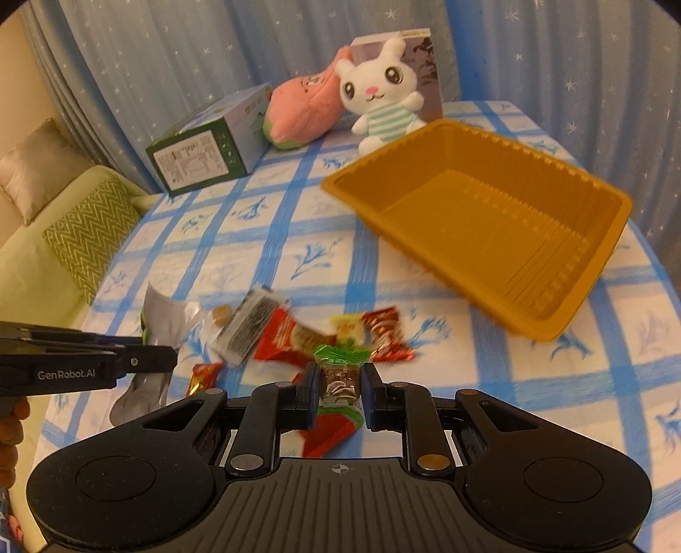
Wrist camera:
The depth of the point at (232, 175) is 54.2 cm.
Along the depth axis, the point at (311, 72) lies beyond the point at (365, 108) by 24.9 cm.
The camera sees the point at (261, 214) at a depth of 43.7 cm.
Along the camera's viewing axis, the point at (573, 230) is 27.6 cm out.
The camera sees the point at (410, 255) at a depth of 30.1 cm.
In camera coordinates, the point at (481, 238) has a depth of 30.7 cm.
